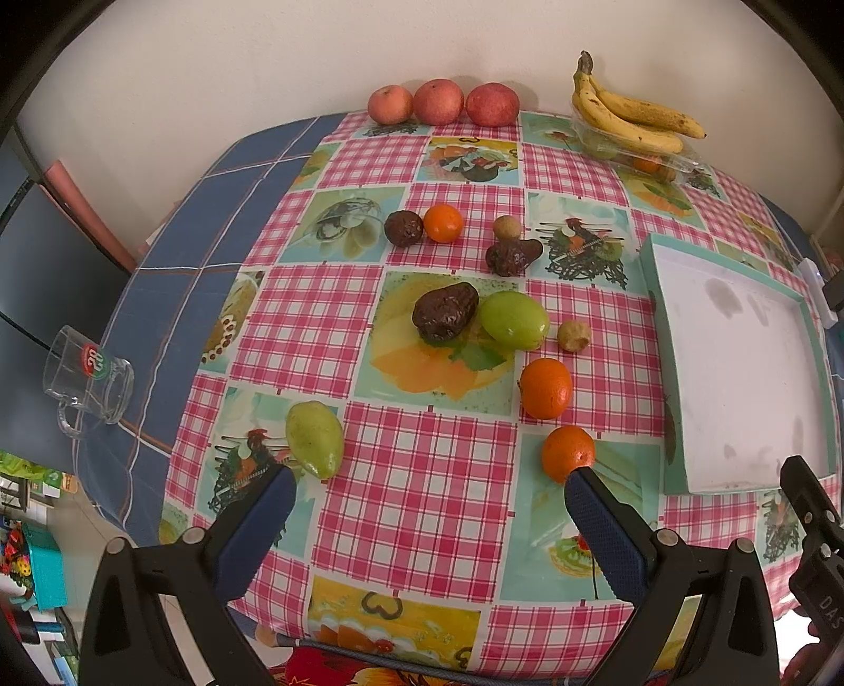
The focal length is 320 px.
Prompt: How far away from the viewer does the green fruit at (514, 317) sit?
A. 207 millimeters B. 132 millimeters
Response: A

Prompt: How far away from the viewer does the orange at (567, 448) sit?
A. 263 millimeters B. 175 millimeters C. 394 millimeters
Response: B

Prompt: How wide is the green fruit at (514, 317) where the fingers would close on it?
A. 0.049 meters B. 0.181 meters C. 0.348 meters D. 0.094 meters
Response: A

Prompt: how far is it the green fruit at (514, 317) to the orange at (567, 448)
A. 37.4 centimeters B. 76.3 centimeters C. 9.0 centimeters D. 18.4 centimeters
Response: C

